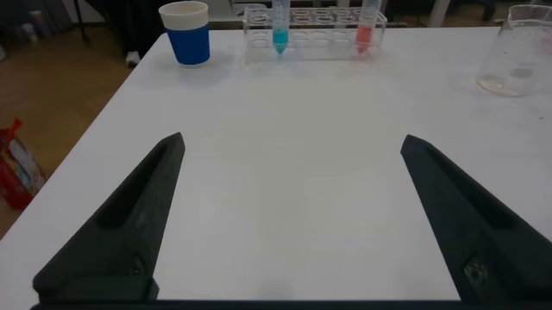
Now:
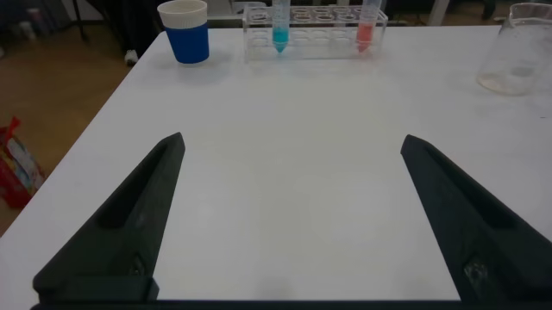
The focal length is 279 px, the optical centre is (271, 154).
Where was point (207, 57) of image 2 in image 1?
[208, 58]
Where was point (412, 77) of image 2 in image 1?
[412, 79]
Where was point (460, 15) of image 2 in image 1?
[459, 17]
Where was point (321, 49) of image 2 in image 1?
[321, 50]
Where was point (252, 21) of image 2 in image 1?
[252, 22]
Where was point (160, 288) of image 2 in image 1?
[160, 288]
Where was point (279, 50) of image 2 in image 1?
[280, 51]
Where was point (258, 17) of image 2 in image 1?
[258, 19]
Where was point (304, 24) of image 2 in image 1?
[304, 26]
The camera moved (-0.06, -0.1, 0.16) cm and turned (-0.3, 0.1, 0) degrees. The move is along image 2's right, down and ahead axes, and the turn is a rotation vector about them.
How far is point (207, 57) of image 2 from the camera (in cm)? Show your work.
Same point in image 1: (208, 58)
Lens distortion: small
Without the rotation = (208, 58) rotated by (0.3, -0.1, 0) degrees = (207, 56)
Disparity in y = 56 - 57 = -1 px, too small to triangulate
Depth by eye ≈ 49.1 cm
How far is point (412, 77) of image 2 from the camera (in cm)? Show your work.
Same point in image 1: (412, 79)
Lens distortion: small
Without the rotation = (412, 79) rotated by (0.3, -0.1, 0) degrees = (412, 77)
Disparity in x = 412 - 412 = 0 px, too small to triangulate
Depth by eye ≈ 45.1 cm
